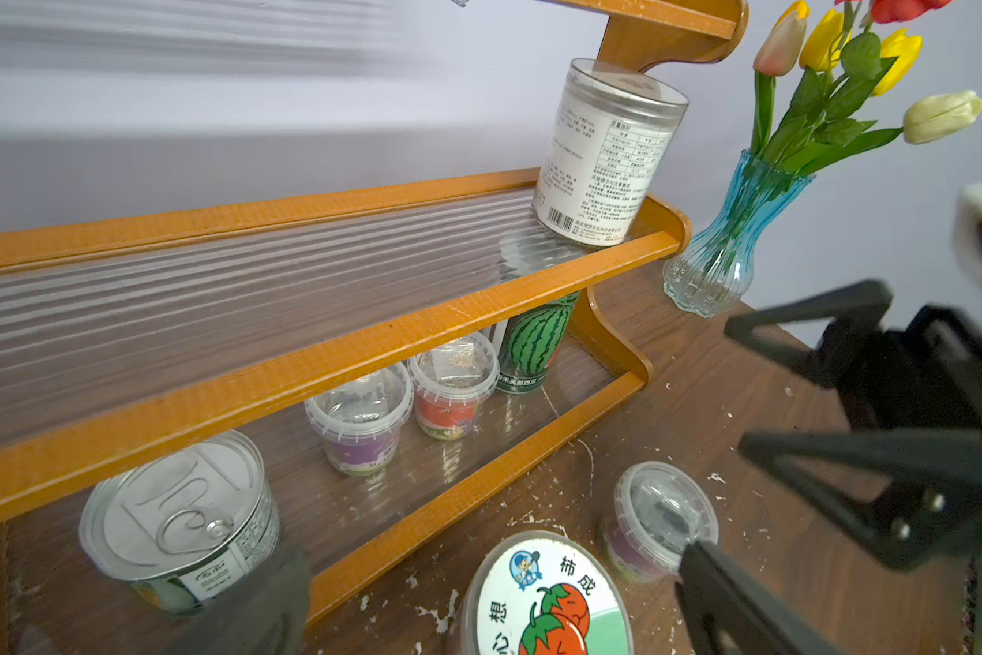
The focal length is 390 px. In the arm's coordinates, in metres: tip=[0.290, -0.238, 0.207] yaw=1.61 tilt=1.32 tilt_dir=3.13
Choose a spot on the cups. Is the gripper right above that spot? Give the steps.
Cups: at (360, 414)
Spot straight below the gripper: below the image
Gap right in the image ≈ -0.063 m
Gap up in the image ≈ 0.123 m
Image right, in the arm's axes = (cos(yaw), sin(yaw)) = (cos(1.61), sin(1.61)) = (-0.039, 0.999)
Image up, in the arm's axes = (-sin(yaw), cos(yaw)) = (-0.999, -0.039)
Move = gap right × image right + gap up × image up = -0.063 × (-0.039, 0.999) + 0.123 × (-0.999, -0.039) = (-0.120, -0.068) m
New position = tip + move = (0.290, -0.238) + (-0.120, -0.068) = (0.170, -0.306) m
Distance to move = √((-0.120)² + (-0.068)²) = 0.138 m
Lined up (within 0.02 m)? 0.138 ≥ 0.02, so no
